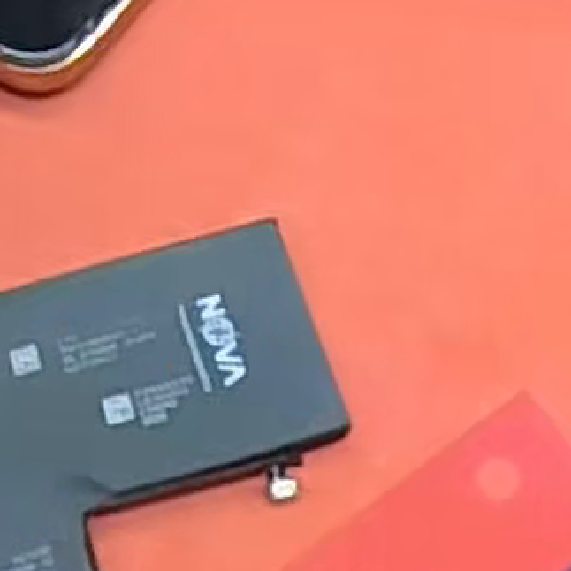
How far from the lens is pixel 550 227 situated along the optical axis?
286 mm

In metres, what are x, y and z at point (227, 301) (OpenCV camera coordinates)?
(-0.011, 0.003, 0.271)

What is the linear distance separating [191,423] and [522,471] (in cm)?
6.2

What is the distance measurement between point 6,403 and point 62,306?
0.023 m

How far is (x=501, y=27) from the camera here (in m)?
0.306

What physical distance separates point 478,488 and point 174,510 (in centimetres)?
5.6

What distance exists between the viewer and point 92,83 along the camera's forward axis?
0.294m

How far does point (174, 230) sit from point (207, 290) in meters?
0.015

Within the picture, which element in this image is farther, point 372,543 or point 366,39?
point 366,39

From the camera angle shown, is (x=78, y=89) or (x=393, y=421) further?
(x=78, y=89)

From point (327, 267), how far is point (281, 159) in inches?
1.04

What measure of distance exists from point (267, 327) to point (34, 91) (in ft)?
0.242

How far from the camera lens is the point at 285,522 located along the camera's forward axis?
10.14 inches

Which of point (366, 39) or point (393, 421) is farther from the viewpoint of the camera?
point (366, 39)

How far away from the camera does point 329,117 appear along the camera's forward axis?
291mm

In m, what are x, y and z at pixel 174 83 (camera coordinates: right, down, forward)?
(-0.024, -0.043, 0.294)

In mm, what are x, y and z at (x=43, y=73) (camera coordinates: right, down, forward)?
(-51, -45, 289)

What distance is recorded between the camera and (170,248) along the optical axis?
0.275 m

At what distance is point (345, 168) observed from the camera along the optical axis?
28.6 cm

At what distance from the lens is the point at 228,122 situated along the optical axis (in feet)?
0.950

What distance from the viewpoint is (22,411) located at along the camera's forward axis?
25.8cm
